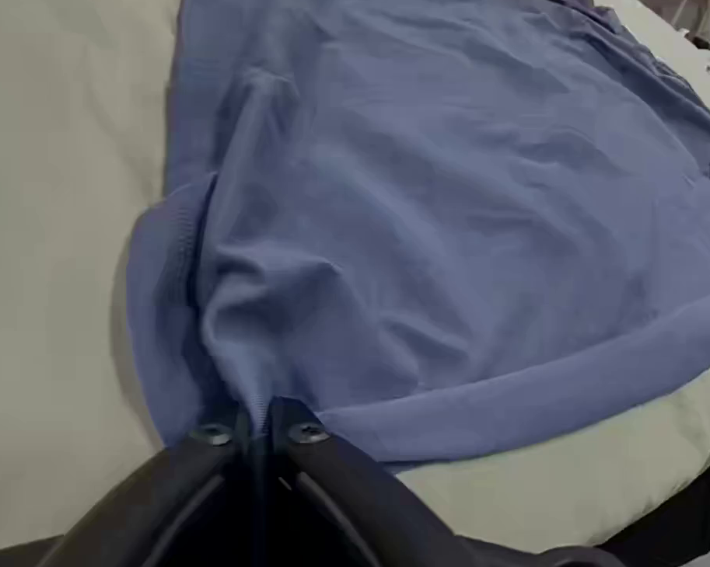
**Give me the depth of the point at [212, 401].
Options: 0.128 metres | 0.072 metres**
0.128 metres

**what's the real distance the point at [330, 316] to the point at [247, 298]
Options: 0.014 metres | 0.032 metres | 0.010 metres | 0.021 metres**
0.032 metres

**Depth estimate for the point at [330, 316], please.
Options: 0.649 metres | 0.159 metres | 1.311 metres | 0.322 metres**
0.159 metres

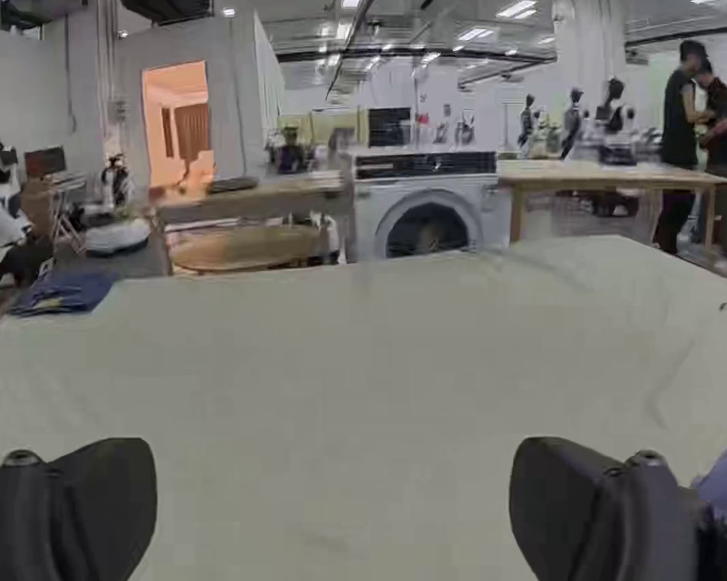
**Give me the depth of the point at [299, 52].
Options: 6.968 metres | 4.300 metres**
6.968 metres

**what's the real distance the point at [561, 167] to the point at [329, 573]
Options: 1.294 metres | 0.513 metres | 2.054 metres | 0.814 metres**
2.054 metres

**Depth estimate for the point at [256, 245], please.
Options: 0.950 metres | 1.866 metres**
1.866 metres

